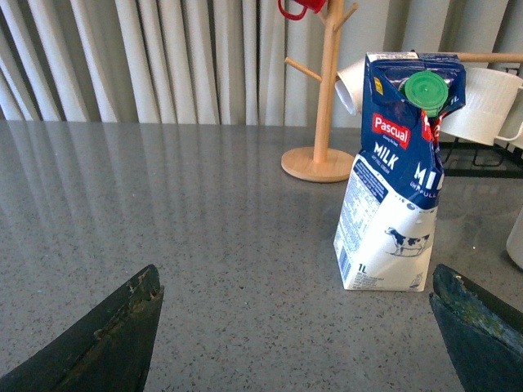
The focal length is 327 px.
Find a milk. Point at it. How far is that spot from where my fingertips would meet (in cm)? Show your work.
Where the fingertips would meet: pixel (289, 270), depth ≈ 10.2 cm
Milk: pixel (396, 173), depth ≈ 24.5 cm
Forward = object depth - fingertip depth = 24.5 - 10.2 = 14.3 cm
Right of the fingertips ≈ 9.3 cm
Down from the fingertips ≈ -4.3 cm
Distance = √(forward² + right² + down²) = √(14.3² + 9.3² + (-4.3)²) = 17.6 cm
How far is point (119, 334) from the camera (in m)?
0.074
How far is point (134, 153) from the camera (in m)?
0.593
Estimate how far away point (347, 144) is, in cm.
64.9
